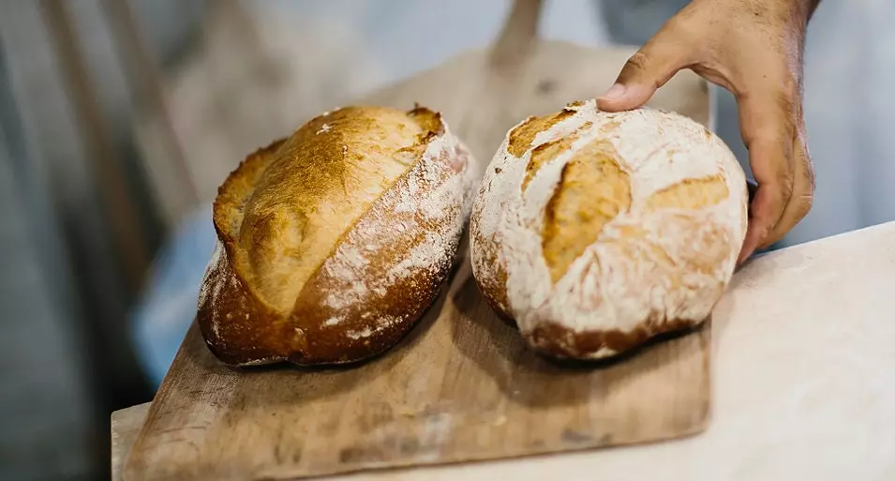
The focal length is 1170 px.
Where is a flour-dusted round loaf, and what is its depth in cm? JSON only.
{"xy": [607, 227], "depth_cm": 70.3}
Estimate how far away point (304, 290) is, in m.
0.756
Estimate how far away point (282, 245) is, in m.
0.774
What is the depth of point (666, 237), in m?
0.703
